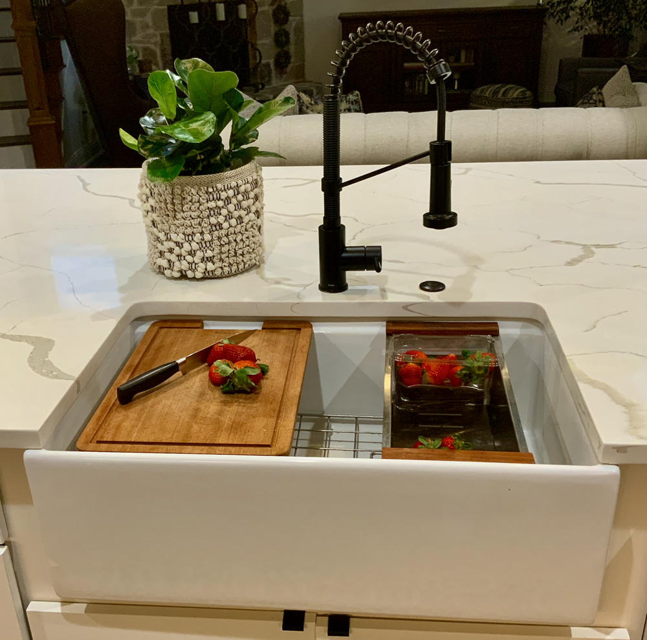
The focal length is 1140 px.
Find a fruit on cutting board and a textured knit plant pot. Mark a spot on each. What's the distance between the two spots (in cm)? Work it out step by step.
Fruit on cutting board: pixel (230, 353), depth ~ 188.8 cm
Textured knit plant pot: pixel (204, 223), depth ~ 203.8 cm
Gap across the image ~ 23.5 cm
Depth gap = 203.8 - 188.8 = 15.0 cm
Total distance = sqrt(gap across the image**2 + depth gap**2) = sqrt(23.5**2 + 15.0**2) = 27.9 cm
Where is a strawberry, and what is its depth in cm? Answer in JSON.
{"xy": [244, 376], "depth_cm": 182.5}
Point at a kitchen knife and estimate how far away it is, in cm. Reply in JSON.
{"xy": [171, 369], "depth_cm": 186.5}
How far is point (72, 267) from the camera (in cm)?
220.0
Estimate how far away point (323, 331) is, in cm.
204.1
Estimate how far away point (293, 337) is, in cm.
200.2
